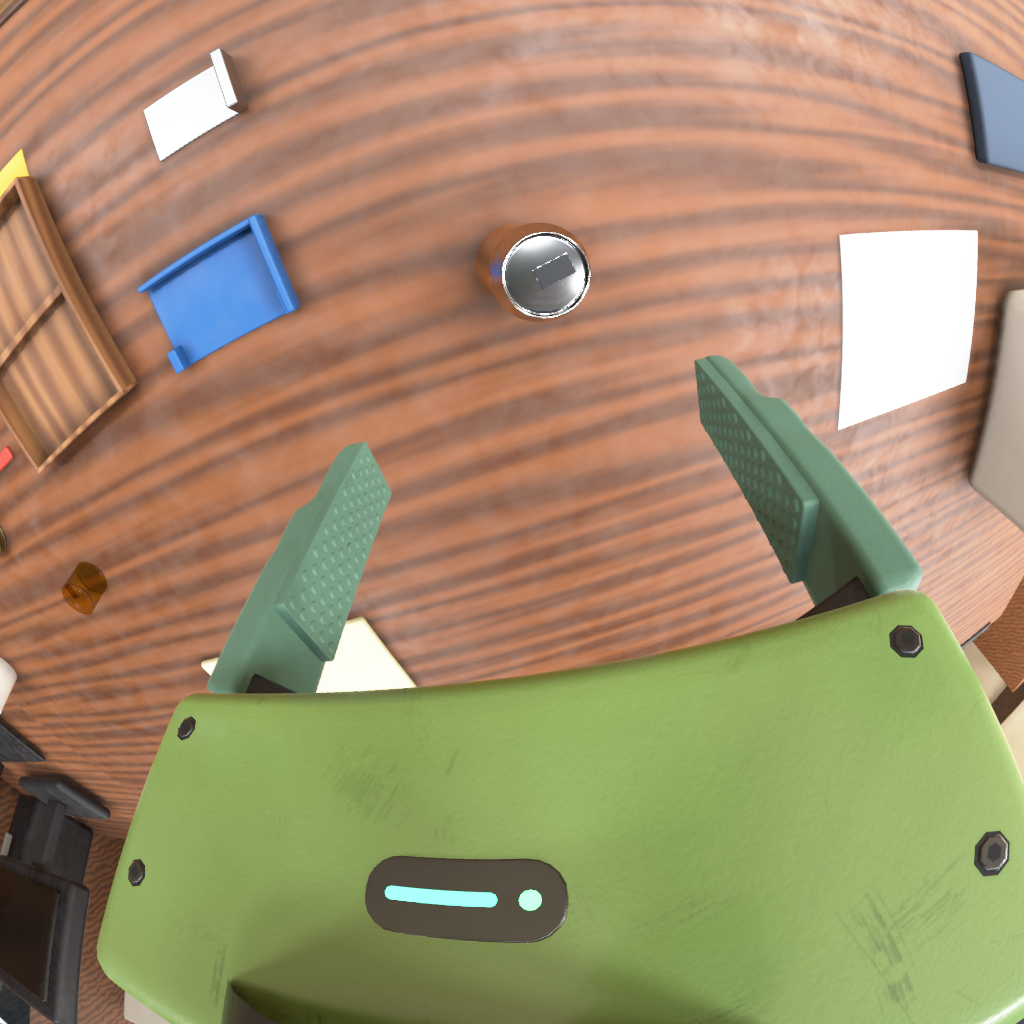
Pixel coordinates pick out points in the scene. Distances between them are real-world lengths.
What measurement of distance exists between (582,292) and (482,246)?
0.338 feet

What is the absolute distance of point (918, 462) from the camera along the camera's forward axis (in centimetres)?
57.6

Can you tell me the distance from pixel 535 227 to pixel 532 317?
0.058 metres

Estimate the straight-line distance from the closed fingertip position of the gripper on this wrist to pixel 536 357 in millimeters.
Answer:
291

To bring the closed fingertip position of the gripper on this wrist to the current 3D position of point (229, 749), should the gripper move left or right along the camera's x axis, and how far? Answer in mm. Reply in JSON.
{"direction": "left", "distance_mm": 44}

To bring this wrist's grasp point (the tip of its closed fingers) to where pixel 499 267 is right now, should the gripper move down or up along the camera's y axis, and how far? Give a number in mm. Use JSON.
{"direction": "up", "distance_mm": 120}

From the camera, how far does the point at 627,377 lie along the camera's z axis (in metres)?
0.435

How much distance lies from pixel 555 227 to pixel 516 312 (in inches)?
2.36

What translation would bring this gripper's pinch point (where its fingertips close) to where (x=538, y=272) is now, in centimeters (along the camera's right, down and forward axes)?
(1.0, -11.8, 11.6)

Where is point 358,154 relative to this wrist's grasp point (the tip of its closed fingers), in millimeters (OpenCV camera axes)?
(-126, -255, 142)

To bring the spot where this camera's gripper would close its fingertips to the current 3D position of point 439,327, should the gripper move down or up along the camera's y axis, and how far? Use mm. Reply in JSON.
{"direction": "up", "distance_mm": 132}

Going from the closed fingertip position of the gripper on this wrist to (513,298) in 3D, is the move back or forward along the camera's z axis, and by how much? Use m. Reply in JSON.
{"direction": "forward", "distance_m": 0.124}

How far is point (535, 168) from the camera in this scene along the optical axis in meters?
0.315

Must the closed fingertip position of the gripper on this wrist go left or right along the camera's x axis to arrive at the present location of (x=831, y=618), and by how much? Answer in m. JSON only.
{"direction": "right", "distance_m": 0.029}

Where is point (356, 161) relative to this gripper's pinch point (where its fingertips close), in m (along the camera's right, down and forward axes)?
(-0.128, -0.250, 0.145)

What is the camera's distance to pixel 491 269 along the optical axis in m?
0.265

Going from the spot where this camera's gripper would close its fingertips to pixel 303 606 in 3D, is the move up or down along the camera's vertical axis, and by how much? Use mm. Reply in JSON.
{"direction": "down", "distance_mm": 47}

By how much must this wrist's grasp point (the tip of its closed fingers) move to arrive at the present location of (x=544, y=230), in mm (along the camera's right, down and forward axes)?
(13, -142, 105)

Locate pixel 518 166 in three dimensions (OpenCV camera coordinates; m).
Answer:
(0.005, -0.278, 0.313)

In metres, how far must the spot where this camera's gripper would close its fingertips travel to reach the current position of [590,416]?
0.324
